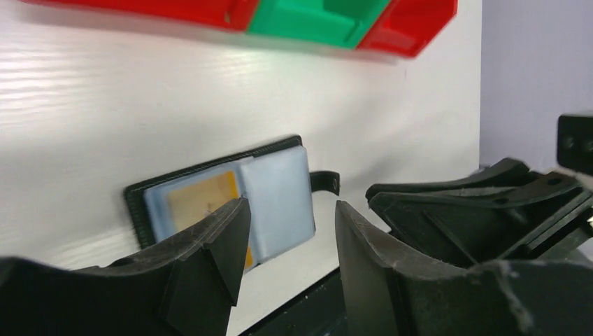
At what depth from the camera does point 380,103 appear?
37.8 centimetres

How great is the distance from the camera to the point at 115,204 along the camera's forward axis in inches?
7.57

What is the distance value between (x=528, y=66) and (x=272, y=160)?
1.949 ft

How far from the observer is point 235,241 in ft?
0.387

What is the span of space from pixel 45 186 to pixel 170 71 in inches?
4.02

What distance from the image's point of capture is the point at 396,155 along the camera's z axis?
416 mm

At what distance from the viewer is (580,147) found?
0.211 meters

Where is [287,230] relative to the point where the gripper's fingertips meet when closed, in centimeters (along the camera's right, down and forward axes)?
(-0.8, 3.8, 13.0)

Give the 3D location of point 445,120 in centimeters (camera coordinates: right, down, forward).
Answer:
(24.6, -8.6, 51.3)

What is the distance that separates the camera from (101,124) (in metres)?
0.182

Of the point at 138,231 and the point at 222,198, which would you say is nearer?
the point at 138,231

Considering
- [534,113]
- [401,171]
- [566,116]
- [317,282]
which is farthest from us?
[534,113]

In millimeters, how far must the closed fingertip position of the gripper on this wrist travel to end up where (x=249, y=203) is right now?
109

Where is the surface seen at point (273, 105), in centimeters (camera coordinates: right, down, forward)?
(-2.4, -5.9, 26.9)

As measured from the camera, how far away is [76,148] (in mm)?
175

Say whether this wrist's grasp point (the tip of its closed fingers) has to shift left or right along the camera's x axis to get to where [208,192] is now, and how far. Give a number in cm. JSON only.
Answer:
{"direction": "left", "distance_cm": 6.4}

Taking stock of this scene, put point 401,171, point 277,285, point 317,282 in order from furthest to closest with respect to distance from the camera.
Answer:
point 401,171 > point 317,282 > point 277,285

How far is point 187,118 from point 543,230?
9.59 inches

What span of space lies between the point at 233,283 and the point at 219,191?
0.405ft

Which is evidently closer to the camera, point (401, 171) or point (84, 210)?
point (84, 210)

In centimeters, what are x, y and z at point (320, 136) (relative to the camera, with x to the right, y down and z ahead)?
(2.0, -3.6, 31.2)

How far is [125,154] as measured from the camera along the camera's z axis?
19.3 centimetres

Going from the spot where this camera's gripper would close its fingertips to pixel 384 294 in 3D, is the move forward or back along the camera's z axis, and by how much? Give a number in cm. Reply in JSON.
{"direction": "back", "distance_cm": 9.2}

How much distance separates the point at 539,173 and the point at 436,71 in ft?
0.981

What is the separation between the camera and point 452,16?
332 millimetres

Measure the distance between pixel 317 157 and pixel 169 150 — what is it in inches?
5.80

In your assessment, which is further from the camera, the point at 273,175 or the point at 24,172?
the point at 273,175
